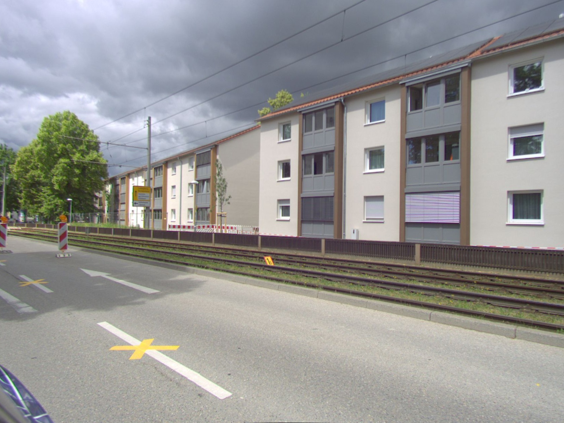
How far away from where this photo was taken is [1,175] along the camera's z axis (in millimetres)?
65499

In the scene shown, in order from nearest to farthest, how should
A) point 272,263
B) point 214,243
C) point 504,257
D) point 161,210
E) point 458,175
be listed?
point 504,257 < point 272,263 < point 458,175 < point 214,243 < point 161,210

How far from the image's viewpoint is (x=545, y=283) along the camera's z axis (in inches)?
324

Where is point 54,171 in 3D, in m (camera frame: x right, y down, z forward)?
(-33.20, -5.62, 52.22)

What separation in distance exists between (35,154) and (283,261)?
5367 cm

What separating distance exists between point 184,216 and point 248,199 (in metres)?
8.34

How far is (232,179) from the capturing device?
32.8 m

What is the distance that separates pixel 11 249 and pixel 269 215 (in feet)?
48.0

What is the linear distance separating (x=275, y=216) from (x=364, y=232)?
7.26 m

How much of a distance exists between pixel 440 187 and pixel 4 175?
236 feet

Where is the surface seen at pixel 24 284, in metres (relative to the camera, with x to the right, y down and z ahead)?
(-5.94, 1.64, 8.29)

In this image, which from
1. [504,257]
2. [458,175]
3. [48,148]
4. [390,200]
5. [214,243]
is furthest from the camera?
[48,148]

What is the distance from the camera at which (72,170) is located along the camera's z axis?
177 ft

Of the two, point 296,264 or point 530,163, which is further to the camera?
point 530,163

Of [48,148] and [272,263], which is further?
[48,148]

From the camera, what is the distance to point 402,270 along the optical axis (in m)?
11.1

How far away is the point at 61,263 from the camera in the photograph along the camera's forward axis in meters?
12.1

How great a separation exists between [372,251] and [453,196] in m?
5.63

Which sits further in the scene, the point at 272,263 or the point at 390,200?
the point at 390,200

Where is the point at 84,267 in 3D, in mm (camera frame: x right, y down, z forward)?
(-5902, 1643, 10708)

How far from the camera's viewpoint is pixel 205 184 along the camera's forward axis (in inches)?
1396

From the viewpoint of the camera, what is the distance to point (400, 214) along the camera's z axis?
17.3m

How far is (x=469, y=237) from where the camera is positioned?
15.3 m
